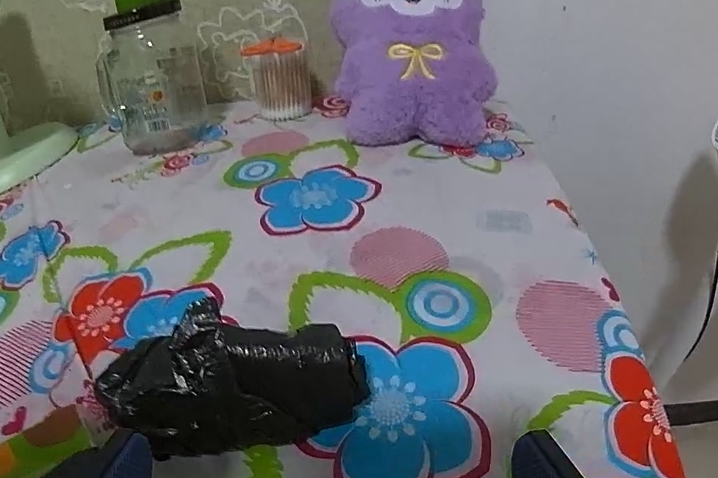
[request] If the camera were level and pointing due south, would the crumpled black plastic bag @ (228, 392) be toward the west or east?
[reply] east
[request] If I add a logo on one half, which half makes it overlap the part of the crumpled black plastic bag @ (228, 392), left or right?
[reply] left
